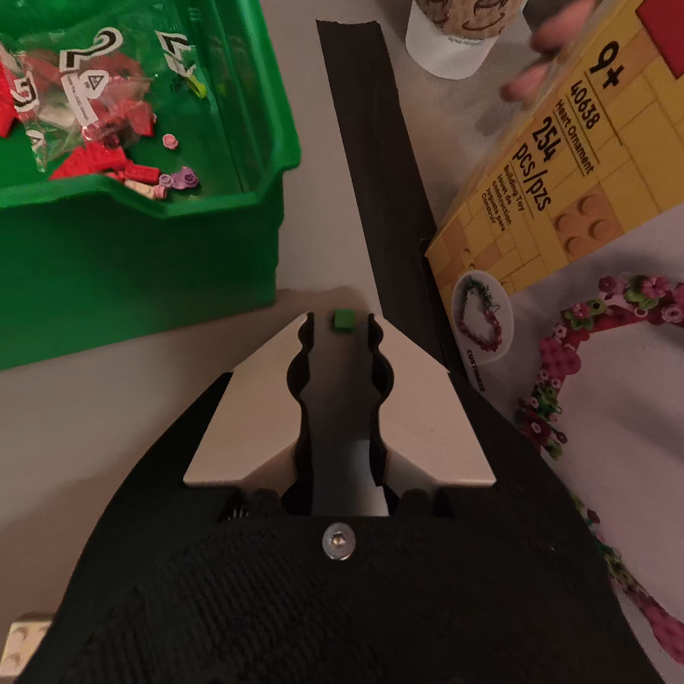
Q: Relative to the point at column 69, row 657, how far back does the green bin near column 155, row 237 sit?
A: I'd say 2.5 cm.
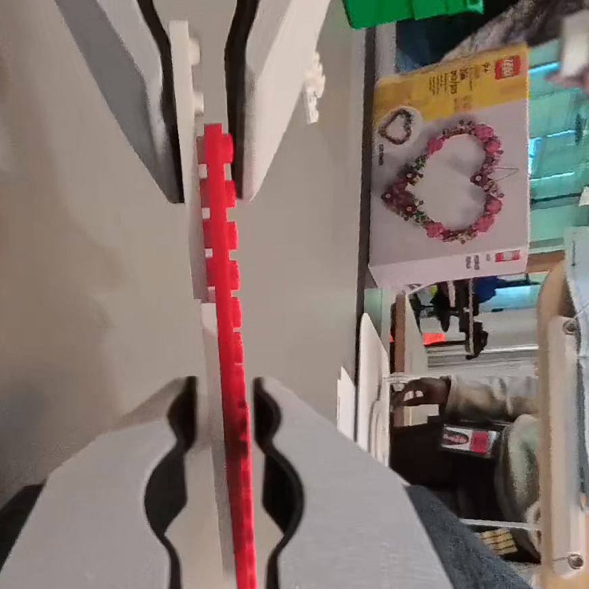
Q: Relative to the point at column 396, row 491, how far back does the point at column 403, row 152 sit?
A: I'd say 50.8 cm.
